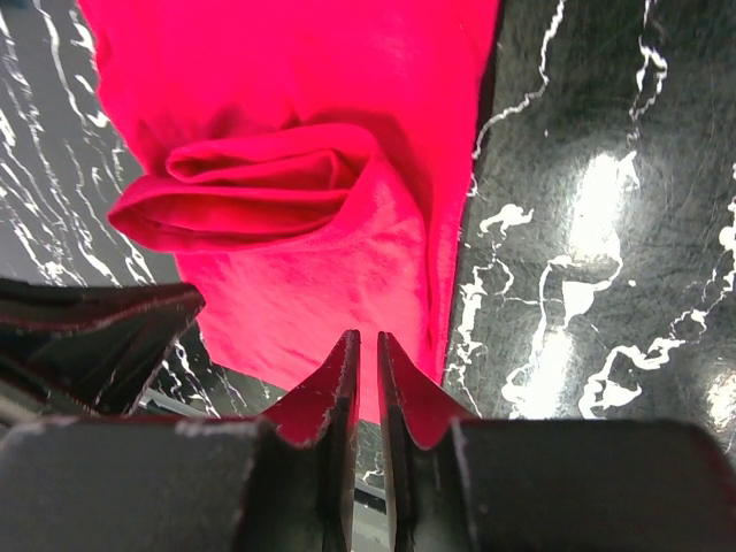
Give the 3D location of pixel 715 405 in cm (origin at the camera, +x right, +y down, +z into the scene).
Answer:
(15.5, 5.6, 20.1)

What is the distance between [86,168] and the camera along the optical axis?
0.30m

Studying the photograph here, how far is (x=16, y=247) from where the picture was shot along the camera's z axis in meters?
0.43

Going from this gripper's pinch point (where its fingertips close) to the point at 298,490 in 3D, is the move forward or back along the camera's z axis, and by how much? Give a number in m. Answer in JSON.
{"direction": "back", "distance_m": 0.097}

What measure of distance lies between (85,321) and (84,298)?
19 mm

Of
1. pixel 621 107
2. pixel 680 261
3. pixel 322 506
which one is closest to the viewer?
pixel 322 506

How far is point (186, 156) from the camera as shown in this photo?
20.1cm

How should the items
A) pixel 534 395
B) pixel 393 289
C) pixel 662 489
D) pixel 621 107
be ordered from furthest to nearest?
pixel 534 395, pixel 393 289, pixel 621 107, pixel 662 489

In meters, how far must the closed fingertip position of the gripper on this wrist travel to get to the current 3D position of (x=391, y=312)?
0.08

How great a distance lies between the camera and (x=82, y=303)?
203 mm

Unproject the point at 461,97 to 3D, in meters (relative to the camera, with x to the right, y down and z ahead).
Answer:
(0.032, -0.065, 0.159)

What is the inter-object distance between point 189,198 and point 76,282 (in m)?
0.28

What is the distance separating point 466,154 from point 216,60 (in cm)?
11.2

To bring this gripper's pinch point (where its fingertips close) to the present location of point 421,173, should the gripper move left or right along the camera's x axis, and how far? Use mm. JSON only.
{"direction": "right", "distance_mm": 21}

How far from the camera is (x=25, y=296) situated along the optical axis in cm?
18.6

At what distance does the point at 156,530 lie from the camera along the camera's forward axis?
0.03 meters

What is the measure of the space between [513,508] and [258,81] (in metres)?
0.19

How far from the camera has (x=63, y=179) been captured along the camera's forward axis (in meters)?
0.33

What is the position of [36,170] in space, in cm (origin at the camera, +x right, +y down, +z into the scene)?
(-25.2, -8.3, 33.4)

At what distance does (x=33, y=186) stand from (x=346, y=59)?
31.5cm

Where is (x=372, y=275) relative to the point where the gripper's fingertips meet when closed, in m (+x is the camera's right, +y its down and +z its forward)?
(0.001, -0.022, 0.065)

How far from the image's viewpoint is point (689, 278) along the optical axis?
6.85 inches

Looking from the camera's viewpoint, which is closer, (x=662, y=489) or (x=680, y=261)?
(x=662, y=489)

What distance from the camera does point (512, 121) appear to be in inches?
6.63

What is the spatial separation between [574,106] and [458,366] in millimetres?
153

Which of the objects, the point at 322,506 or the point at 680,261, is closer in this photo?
the point at 322,506

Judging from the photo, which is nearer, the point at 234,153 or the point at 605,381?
the point at 234,153
